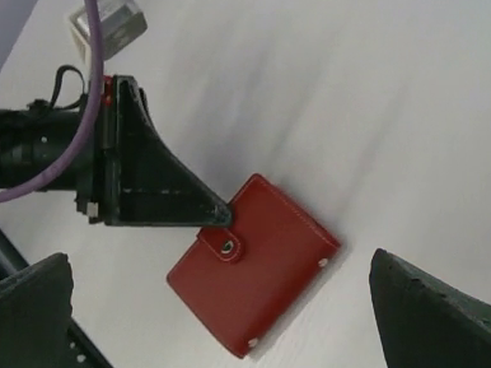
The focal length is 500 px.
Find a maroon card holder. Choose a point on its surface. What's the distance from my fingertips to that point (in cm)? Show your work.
Where the fingertips would meet: pixel (222, 264), depth ≈ 14.9 cm
Maroon card holder: pixel (242, 274), depth ≈ 34.5 cm
Ahead = object depth - fingertip depth = 34.5 - 14.9 = 19.6 cm
Right of the fingertips ≈ 0.9 cm
Down from the fingertips ≈ 3.4 cm
Distance = √(ahead² + right² + down²) = √(19.6² + 0.9² + 3.4²) = 19.9 cm
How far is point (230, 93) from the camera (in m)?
0.433
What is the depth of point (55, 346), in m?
0.133
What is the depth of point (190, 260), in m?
0.368
